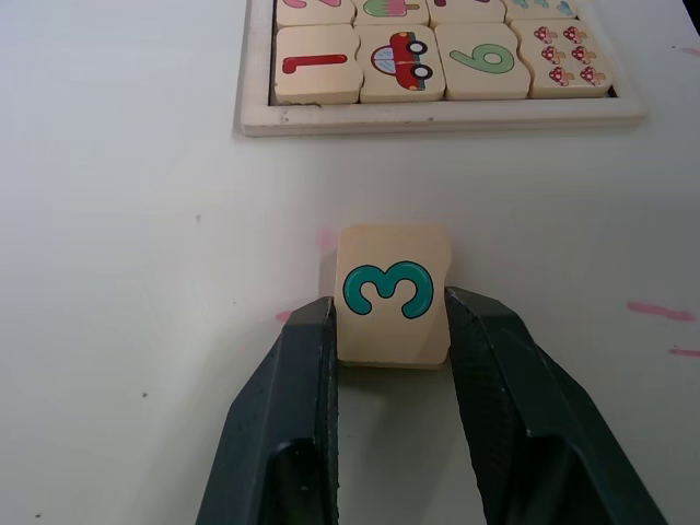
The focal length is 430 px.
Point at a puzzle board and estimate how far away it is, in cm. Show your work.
Location: (334, 66)
Endpoints: (244, 68), (623, 68)
Apparent size = 623 - 244 = 379 px
Real size ~ 13.4 cm
Distance = focal length * real size / apparent size = 430 * 13.4 / 379 = 15.2 cm
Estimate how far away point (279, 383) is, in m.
0.070
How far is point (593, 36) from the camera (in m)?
0.156
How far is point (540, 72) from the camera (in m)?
0.144
